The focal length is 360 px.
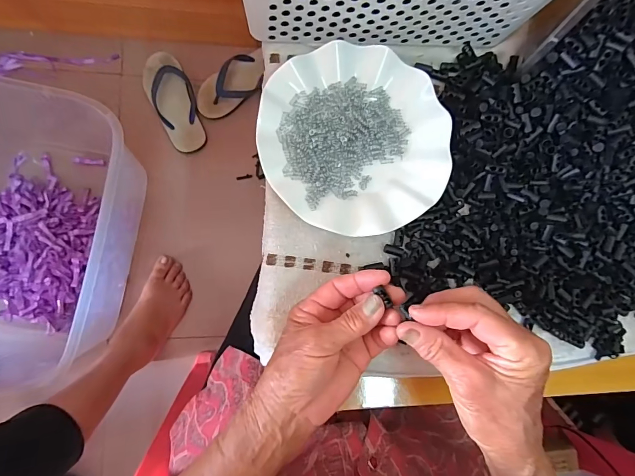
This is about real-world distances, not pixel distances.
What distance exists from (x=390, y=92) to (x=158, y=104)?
24.61 inches

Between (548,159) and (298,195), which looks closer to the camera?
(298,195)

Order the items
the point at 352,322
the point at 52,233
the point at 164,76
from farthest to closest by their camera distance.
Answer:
the point at 164,76, the point at 52,233, the point at 352,322

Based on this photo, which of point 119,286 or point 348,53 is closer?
point 348,53

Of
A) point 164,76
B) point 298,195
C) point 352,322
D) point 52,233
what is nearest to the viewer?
point 352,322

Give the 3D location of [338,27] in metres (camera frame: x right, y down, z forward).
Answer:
(0.019, -0.199, 0.344)

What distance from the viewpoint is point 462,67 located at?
0.38 m

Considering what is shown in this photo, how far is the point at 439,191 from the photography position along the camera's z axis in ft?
1.15

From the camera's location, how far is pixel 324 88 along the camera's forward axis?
1.174 ft

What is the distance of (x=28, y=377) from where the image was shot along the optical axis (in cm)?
78.8

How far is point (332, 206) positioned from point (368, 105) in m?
0.11

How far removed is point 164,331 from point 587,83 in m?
0.77

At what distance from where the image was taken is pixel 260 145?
0.33 m

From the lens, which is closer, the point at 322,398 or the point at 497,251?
the point at 322,398

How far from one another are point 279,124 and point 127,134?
0.62 m

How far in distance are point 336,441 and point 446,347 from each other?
5.82 inches

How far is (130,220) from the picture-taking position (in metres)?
0.77

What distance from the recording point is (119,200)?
0.75m

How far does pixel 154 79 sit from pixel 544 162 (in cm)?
78.4

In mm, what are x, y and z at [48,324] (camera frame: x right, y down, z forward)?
(-555, 177, 735)

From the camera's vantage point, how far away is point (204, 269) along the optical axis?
2.865 feet

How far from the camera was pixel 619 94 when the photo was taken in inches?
13.38

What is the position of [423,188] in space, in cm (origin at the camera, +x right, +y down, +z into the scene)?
(10.3, -4.8, 35.5)
